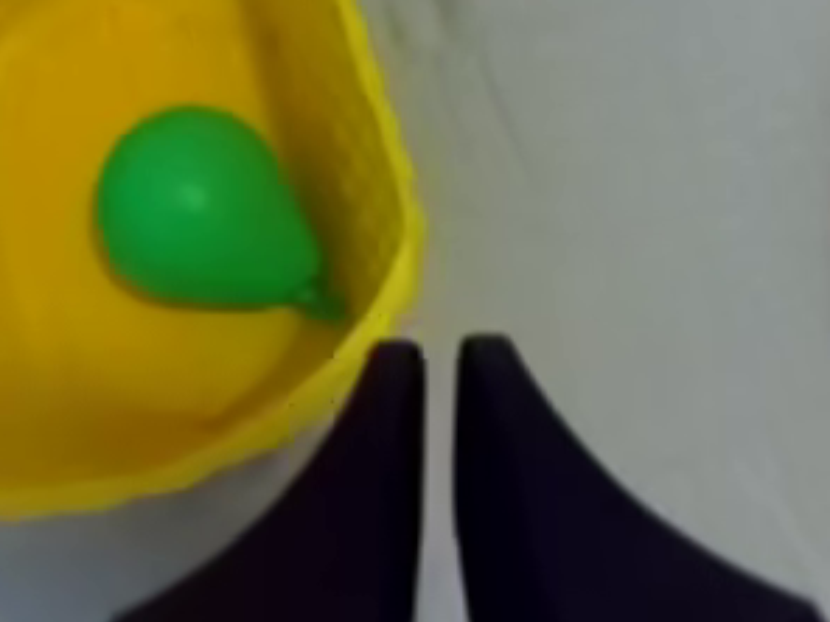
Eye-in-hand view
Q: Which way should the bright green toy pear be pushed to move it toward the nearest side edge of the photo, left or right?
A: left
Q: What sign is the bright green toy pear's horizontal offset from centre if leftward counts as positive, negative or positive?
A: positive
